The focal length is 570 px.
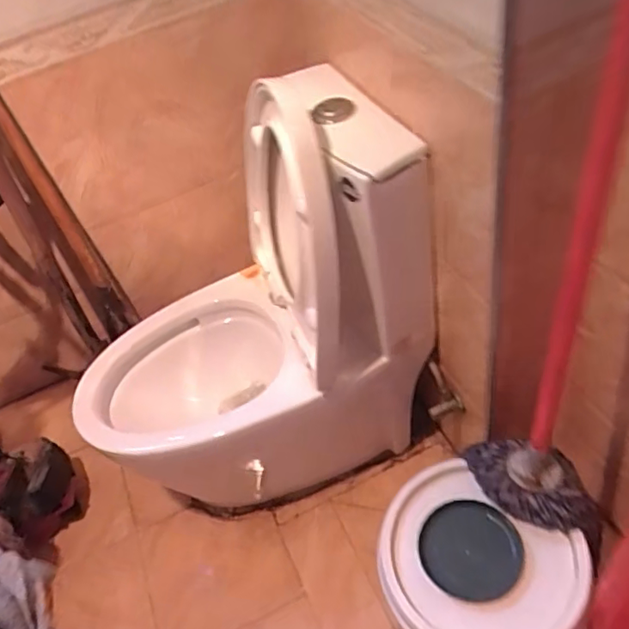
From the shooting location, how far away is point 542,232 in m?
0.72

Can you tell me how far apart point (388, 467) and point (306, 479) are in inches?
7.80

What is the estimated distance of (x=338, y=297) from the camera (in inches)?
39.41

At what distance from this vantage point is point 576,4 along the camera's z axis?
521 mm

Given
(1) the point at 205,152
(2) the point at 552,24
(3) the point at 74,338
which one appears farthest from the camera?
(3) the point at 74,338

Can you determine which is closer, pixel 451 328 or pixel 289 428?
pixel 451 328

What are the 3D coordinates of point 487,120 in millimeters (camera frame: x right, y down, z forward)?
(192, -215, 632)

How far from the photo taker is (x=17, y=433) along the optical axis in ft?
5.63

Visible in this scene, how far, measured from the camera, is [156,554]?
51.59 inches

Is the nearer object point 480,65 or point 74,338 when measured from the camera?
point 480,65

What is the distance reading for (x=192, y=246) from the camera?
1266mm

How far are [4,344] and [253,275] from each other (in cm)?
84.6

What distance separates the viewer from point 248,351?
1242mm

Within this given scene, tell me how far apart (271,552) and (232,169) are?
82.9cm

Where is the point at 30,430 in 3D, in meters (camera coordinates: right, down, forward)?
(-0.858, 0.349, 1.724)

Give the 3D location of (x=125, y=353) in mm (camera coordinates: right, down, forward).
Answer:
(-407, 84, 1226)

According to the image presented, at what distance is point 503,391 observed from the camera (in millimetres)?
983

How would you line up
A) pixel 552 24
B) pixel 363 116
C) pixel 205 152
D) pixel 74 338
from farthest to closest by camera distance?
pixel 74 338 → pixel 205 152 → pixel 363 116 → pixel 552 24

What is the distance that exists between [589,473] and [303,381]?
62.3cm

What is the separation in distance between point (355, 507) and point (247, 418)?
1.437ft

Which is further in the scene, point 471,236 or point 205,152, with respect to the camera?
point 205,152

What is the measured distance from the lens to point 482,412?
109.0 cm

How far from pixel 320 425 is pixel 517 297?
56.9 centimetres
